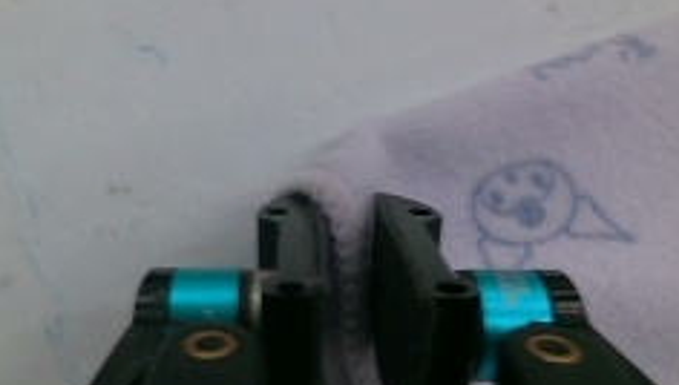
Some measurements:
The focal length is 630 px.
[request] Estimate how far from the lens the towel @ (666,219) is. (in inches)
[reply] 4.6 inches.
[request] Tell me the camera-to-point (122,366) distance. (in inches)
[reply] 2.7 inches.
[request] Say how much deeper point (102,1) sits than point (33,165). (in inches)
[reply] 0.9 inches.
